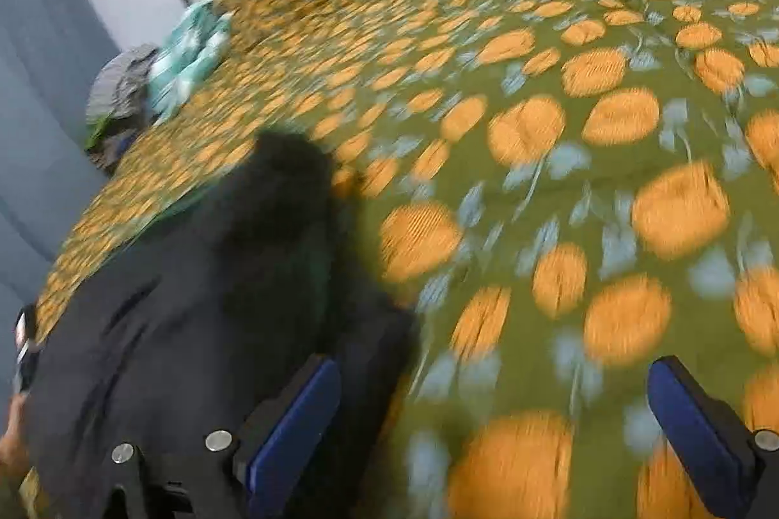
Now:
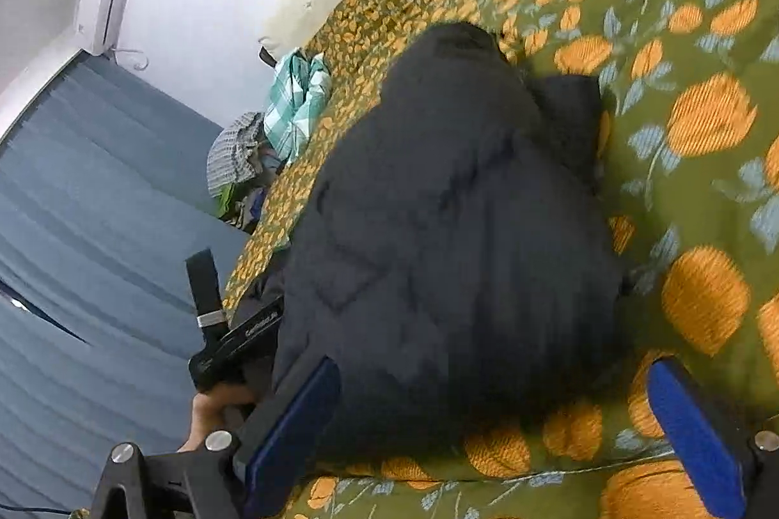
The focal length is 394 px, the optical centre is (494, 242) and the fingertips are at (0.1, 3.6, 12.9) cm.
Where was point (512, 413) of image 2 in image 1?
out of view
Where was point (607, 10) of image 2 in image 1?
[475, 184]
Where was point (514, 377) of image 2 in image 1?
out of view
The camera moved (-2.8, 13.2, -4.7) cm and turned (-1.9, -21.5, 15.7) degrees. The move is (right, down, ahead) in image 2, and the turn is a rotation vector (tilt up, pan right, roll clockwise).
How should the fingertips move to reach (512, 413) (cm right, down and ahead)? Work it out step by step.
Match in image 1: out of view, so can't triangulate
Depth ~ 15.2 cm
Right of the camera ~ 0.8 cm
Down from the camera ~ 7.1 cm
From the fingertips = (right, down, depth) - fingertips = (0.8, 7.1, 15.2) - (0.1, 3.6, 12.9) = (0.7, 3.5, 2.3) cm
If I closed now, would that point be between the fingertips? no
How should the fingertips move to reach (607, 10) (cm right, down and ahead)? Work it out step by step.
Match in image 1: (475, 184)
Lens distortion: too large to triangulate
Depth ~ 25.8 cm
Right of the camera ~ 8.8 cm
Down from the camera ~ -18.0 cm
From the fingertips = (right, down, depth) - fingertips = (8.8, -18.0, 25.8) - (0.1, 3.6, 12.9) = (8.7, -21.6, 12.9) cm
If I closed now, would that point be between the fingertips? no
